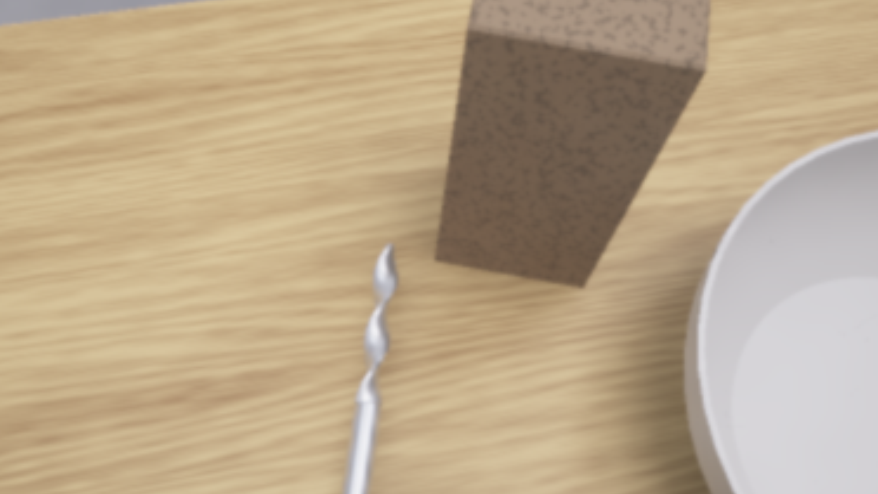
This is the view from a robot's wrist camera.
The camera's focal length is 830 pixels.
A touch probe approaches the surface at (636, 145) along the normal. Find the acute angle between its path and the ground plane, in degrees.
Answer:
0
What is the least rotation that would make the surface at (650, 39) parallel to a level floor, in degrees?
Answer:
0
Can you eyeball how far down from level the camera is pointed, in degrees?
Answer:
63
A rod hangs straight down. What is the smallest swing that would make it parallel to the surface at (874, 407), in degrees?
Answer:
90
